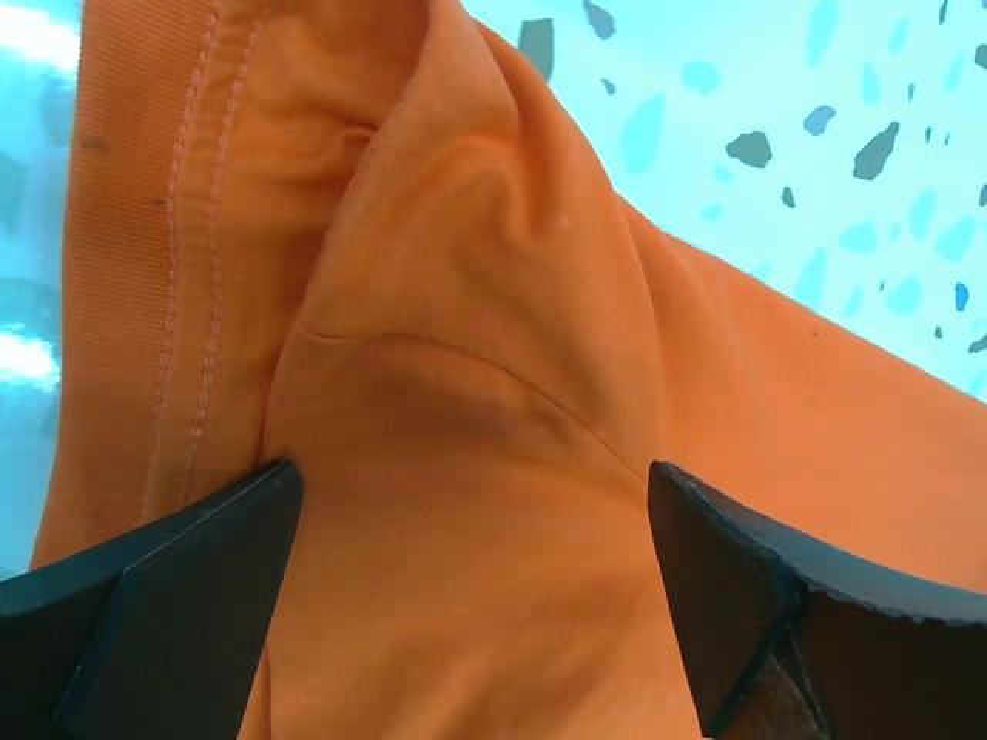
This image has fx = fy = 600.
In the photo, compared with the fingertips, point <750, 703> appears lower.
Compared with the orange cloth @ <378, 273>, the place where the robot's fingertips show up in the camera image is lower.
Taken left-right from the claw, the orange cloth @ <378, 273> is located 19 millimeters left.
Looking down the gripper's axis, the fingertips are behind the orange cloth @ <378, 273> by 22 millimeters.
